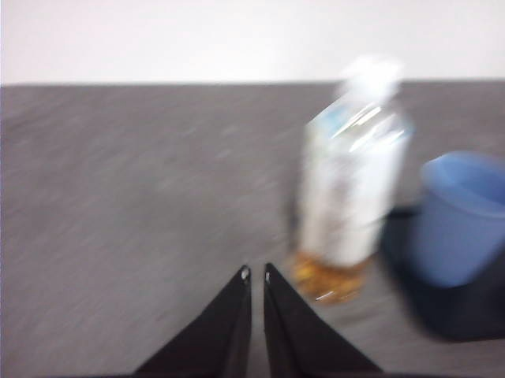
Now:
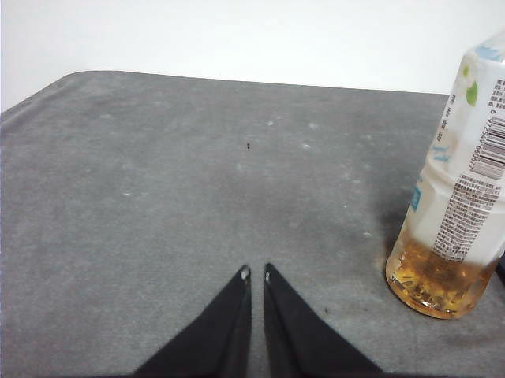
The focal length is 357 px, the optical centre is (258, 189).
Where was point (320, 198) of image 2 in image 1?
[238, 207]
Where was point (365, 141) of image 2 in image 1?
[275, 142]
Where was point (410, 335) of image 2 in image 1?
hidden
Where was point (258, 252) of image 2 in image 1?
[188, 268]
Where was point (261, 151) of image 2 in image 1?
[182, 165]
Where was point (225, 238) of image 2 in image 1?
[157, 259]
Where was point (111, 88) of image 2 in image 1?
[19, 107]
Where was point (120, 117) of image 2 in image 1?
[35, 142]
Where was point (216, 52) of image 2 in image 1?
[126, 59]
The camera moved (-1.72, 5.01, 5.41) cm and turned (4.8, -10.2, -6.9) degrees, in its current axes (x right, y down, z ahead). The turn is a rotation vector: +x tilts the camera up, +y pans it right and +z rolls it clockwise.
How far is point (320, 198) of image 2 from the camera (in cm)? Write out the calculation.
In image 1: (238, 207)
Lens distortion: small
Corrected for the turn = (238, 207) rotated by (-4.8, 10.2, 6.9) degrees = (298, 239)
Parallax in y = 239 - 198 = 41 px
Pixels from centre = 239 - 189 = 50 px
Depth = (focal length × move down - pixels from centre × move ahead) / parallax = (357 × 5.01 - 50 × 5.41) / 41 = (1788.57 - 270.5) / 41 = 1518.07 / 41 = 37.0 cm
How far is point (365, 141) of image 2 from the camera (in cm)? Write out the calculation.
In image 1: (275, 142)
Lens distortion: small
Corrected for the turn = (275, 142) rotated by (-4.8, 10.2, 6.9) degrees = (343, 178)
Parallax in y = 178 - 141 = 37 px
Pixels from centre = 178 - 189 = -11 px
Depth = (focal length × move down - pixels from centre × move ahead) / parallax = (357 × 5.01 - (-11) × 5.41) / 37 = (1788.57 - (-59.51)) / 37 = 1848.08 / 37 = 49.9 cm
